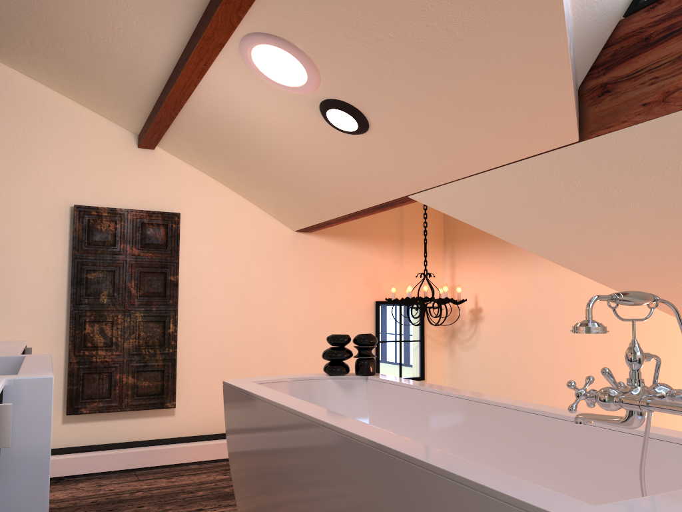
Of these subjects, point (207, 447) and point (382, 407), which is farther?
point (207, 447)

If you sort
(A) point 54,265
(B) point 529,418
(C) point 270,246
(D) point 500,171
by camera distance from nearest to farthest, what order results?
(B) point 529,418, (D) point 500,171, (A) point 54,265, (C) point 270,246

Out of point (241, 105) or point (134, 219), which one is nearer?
point (241, 105)

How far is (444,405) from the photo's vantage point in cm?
234

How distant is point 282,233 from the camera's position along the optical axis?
4.30 meters

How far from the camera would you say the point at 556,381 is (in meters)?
3.81

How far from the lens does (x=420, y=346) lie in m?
4.77

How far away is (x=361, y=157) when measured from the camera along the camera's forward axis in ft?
9.39

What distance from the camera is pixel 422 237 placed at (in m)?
4.84

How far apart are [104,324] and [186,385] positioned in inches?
26.3

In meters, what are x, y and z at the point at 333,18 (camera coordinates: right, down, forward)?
(-0.03, -0.90, 2.04)

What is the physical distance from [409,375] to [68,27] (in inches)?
130

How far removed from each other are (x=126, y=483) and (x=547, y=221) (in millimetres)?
2654

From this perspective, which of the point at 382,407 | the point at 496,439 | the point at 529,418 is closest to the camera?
the point at 529,418

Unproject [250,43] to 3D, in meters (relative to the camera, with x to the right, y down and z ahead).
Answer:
(-0.36, -0.94, 2.36)

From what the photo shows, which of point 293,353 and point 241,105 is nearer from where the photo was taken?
point 241,105

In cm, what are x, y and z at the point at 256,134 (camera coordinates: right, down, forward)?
(-45, -77, 314)

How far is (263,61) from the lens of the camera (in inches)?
95.8

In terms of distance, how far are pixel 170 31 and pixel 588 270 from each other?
2016 mm

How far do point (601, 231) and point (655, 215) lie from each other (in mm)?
230

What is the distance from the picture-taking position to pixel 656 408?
1097mm

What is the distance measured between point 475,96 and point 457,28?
0.30 m

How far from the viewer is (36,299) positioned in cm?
356
